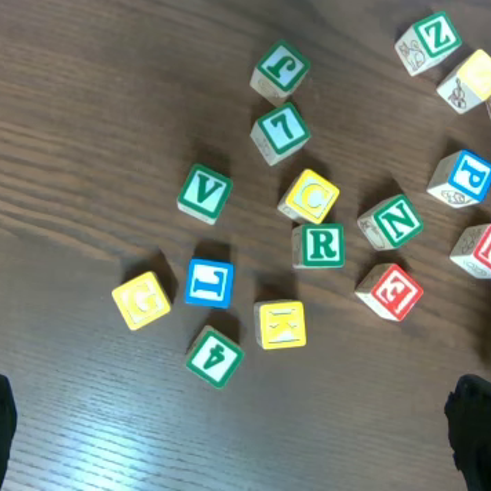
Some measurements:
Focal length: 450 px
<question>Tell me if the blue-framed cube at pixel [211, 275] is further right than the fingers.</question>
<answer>No.</answer>
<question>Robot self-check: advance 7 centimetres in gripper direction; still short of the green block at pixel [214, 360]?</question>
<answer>Yes.</answer>
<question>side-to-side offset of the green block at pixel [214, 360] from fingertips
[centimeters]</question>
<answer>0.9 centimetres left.</answer>
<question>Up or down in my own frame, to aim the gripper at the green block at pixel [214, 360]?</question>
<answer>Down.</answer>
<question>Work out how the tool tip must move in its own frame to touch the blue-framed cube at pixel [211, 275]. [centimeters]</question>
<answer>1.1 centimetres left, 8.1 centimetres down, 19.3 centimetres forward.</answer>
